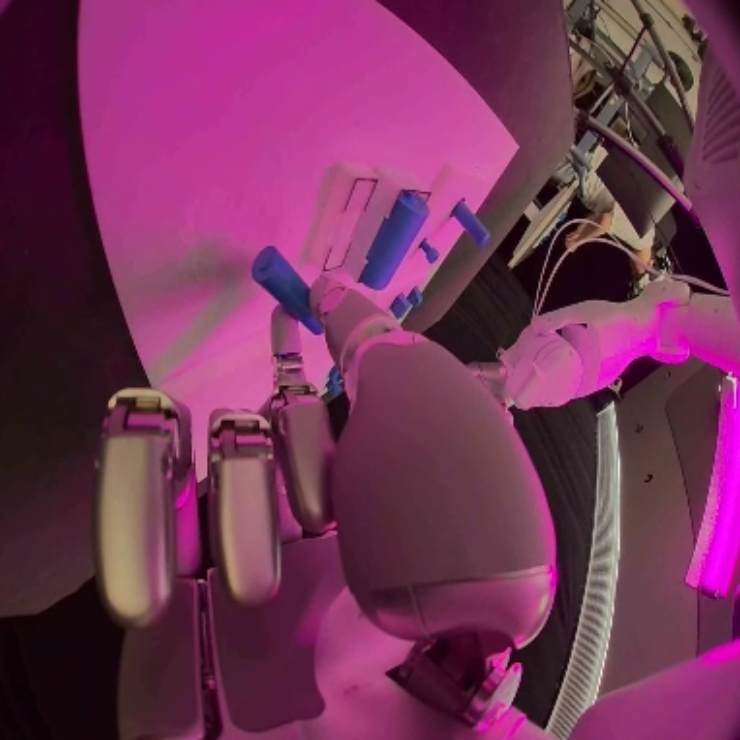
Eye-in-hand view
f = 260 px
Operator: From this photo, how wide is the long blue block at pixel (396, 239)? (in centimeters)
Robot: 2.4 centimeters.
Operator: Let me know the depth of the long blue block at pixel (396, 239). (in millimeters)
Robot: 161 millimeters.
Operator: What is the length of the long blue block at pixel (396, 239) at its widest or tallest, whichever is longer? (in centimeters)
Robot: 6.5 centimeters.
